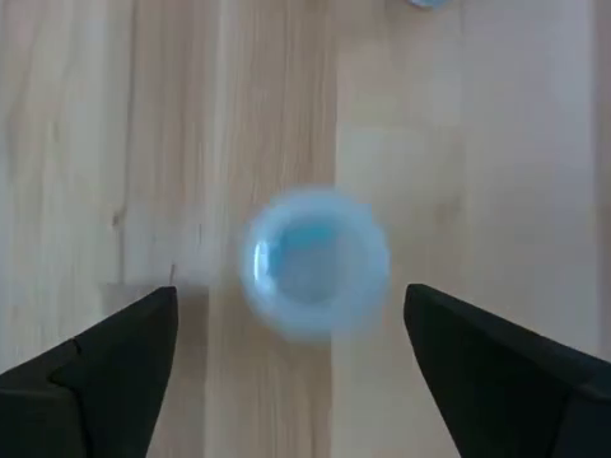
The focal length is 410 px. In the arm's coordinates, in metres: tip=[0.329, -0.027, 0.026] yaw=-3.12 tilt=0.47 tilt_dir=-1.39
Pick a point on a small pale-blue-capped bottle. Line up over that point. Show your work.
Small pale-blue-capped bottle: at (316, 260)
Where the gripper would land: (291, 299)
Gap right in the picture: about 0.009 m
Gap up in the picture: about 0.014 m
Picture right, in the arm's axes = (cos(yaw), sin(yaw)) = (cos(-3.12), sin(-3.12)) = (-1.000, -0.022)
Picture up, in the arm's axes = (-sin(yaw), cos(yaw)) = (0.022, -1.000)
Move = gap right * picture right + gap up * picture up = 0.009 * (-1.000, -0.022) + 0.014 * (0.022, -1.000) = (-0.009, -0.014) m
New position = tip + move = (0.329, -0.027) + (-0.009, -0.014) = (0.320, -0.041) m
Length of the move = sqrt((-0.009)^2 + (-0.014)^2) = 0.017 m
Lined up before moving (within 0.02 m)? 0.017 < 0.02, so yes
